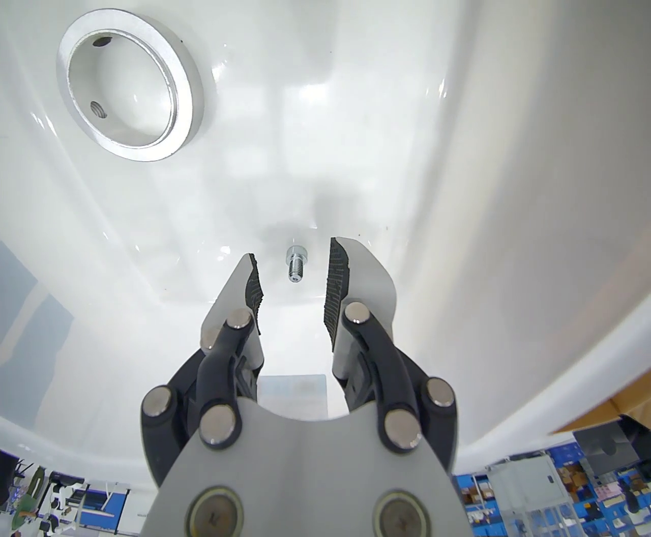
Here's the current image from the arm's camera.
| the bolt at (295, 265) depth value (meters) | 0.137 |
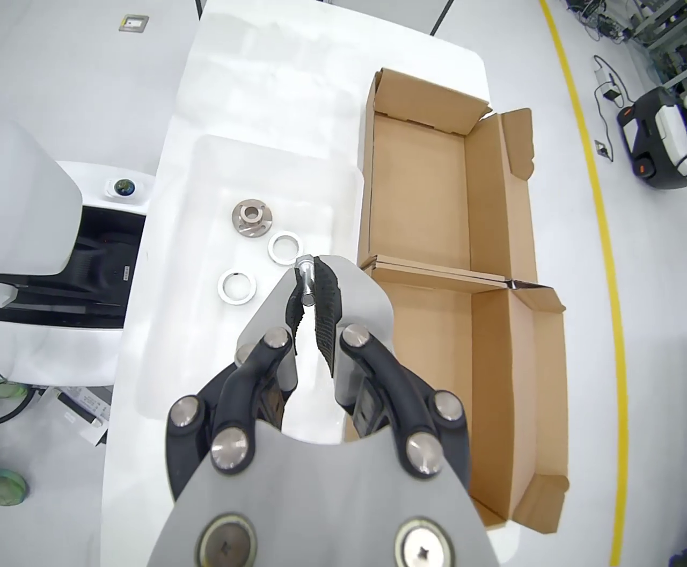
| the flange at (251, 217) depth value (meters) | 0.368 |
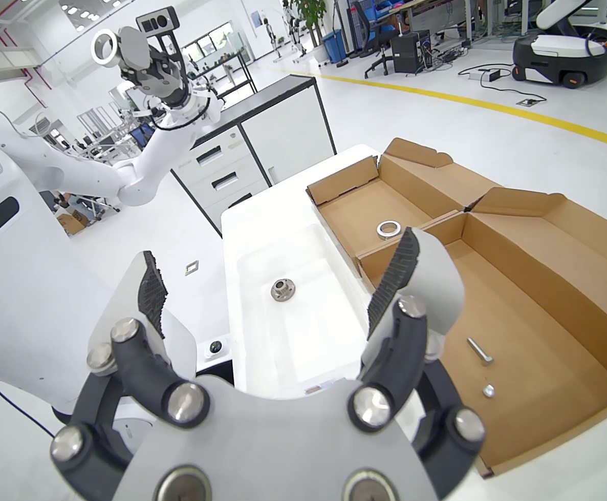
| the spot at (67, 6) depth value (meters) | 3.773 |
